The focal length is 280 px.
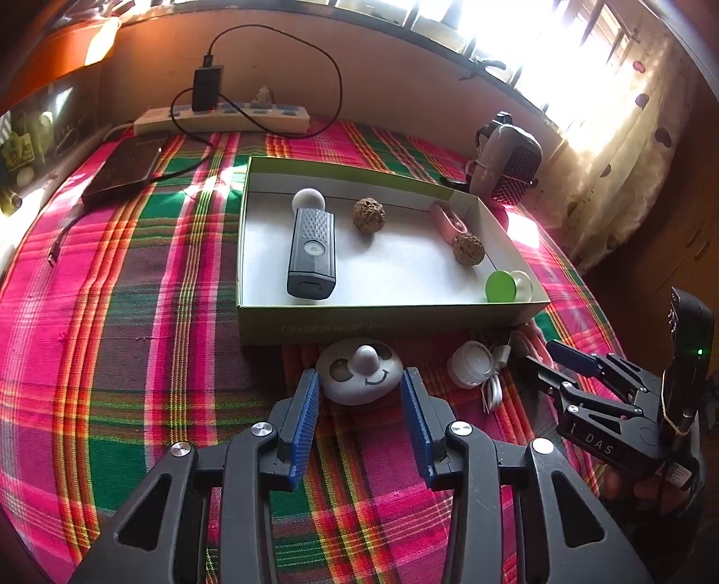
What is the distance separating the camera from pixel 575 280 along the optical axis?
351 millimetres

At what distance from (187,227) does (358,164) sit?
0.721 feet

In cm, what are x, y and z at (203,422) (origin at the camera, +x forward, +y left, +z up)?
(10.6, 7.3, -5.5)

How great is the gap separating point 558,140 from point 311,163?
2.500ft

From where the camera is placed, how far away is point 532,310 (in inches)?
7.95

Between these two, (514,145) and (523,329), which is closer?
(523,329)

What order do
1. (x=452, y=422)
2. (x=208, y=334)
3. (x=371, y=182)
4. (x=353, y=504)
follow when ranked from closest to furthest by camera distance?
(x=452, y=422)
(x=353, y=504)
(x=208, y=334)
(x=371, y=182)

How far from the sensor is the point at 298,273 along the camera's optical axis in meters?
0.15

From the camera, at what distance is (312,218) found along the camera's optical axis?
17.6cm

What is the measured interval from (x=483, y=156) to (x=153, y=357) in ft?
1.36

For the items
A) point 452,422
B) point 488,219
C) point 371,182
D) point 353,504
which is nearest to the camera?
point 452,422

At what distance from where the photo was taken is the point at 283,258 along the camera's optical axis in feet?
0.58

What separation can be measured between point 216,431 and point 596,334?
1.413 feet

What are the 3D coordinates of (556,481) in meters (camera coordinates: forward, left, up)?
(0.050, -0.055, -0.049)

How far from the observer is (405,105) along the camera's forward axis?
426mm

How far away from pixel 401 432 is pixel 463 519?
0.09m

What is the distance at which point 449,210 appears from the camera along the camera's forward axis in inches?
10.40

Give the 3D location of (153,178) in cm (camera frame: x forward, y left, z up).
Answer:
(18.9, 19.7, 12.2)

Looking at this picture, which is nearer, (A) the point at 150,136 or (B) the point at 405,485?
(B) the point at 405,485

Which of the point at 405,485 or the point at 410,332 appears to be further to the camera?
the point at 410,332

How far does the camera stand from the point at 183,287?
0.467 ft

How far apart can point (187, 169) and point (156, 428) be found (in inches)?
9.32

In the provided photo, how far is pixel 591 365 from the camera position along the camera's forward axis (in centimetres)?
16.8
